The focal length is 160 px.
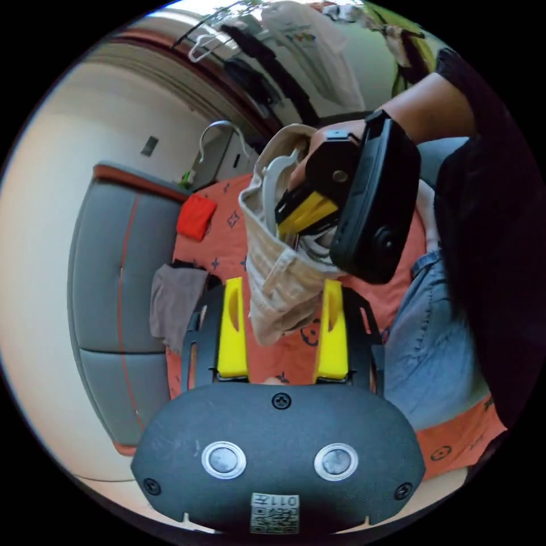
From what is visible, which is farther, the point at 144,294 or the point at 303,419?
the point at 144,294

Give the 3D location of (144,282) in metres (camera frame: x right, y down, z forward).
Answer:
(-0.865, 0.030, 0.832)

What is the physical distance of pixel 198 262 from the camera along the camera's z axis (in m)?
0.802

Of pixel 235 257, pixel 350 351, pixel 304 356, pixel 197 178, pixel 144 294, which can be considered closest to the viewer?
pixel 350 351

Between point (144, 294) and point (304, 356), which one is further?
point (144, 294)

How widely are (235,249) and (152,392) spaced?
131.5 cm

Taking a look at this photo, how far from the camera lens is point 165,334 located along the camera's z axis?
677 mm

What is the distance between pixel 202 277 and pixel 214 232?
25.6 centimetres

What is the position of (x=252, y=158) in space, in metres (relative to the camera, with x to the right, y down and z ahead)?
(-0.212, -1.072, 1.199)

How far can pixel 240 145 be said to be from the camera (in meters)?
1.045

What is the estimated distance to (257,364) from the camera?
1.783 ft

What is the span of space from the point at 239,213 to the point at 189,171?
915mm

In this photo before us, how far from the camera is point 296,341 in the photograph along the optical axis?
480 mm

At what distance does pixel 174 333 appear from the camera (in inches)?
25.14

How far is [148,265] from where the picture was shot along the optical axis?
848 mm

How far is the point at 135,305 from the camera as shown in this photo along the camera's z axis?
2.578 feet

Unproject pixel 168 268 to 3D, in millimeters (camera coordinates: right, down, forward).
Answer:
(-515, -46, 656)

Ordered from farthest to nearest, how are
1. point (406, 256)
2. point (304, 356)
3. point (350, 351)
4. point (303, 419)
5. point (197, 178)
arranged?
point (197, 178) → point (304, 356) → point (406, 256) → point (350, 351) → point (303, 419)

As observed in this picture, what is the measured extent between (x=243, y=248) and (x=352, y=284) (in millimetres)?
439

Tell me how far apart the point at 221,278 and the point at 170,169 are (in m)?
1.225

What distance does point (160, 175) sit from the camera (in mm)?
971

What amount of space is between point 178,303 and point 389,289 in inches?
30.76
